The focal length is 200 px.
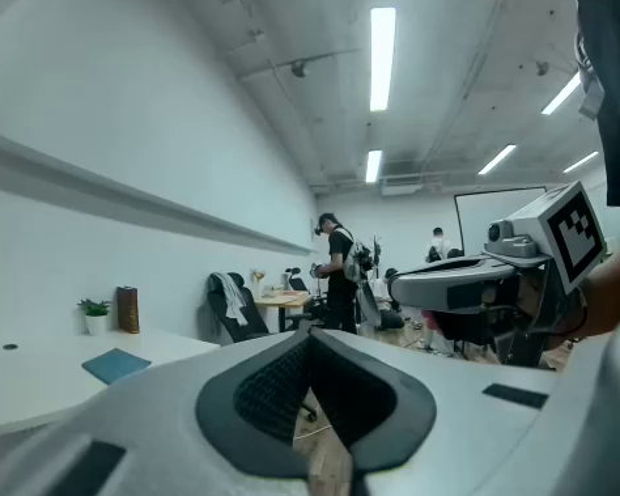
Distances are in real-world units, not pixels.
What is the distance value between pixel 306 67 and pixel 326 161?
2416 mm

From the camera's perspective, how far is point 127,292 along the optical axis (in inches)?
29.67

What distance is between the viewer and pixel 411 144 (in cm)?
334.2

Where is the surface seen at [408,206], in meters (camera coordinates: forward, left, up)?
(4.563, -2.448, 1.006)

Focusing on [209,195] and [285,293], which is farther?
[285,293]

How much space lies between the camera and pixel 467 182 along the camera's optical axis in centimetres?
406.9

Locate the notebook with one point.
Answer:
[115,364]

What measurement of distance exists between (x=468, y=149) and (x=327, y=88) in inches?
133.97

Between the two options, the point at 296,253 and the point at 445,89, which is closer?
the point at 445,89

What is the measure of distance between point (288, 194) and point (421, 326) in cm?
300.9

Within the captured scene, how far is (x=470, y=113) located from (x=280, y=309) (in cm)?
412.4

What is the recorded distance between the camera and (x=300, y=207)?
3791 millimetres

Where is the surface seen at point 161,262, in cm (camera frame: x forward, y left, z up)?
(108.7, 94.8, -10.7)

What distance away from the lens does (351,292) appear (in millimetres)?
1905

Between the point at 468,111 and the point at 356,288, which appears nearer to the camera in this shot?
the point at 356,288

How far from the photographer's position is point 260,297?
7.068 feet

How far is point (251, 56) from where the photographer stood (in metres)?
1.47

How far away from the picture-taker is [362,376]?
0.07 metres
